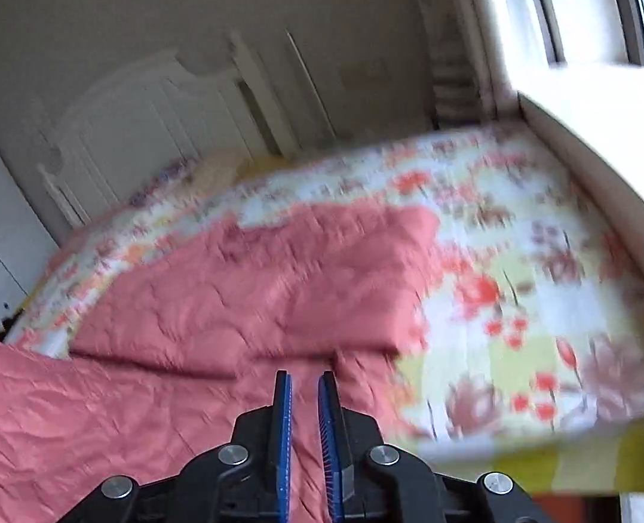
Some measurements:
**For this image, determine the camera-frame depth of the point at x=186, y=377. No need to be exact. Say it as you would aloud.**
fourteen inches

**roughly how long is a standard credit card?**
A standard credit card is about 85.6 mm long.

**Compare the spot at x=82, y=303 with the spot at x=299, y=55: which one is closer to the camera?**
the spot at x=82, y=303

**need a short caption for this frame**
A gripper reaches toward a pink quilted cover on a bed by a window.

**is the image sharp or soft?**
Soft, a bit blurry

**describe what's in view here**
A bed with a floral sheet and a pale headboard sits beside a bright window. A pink quilted cover is spread and partly folded over it. The black gripper jaws with blue inner faces are at the bottom of the frame.

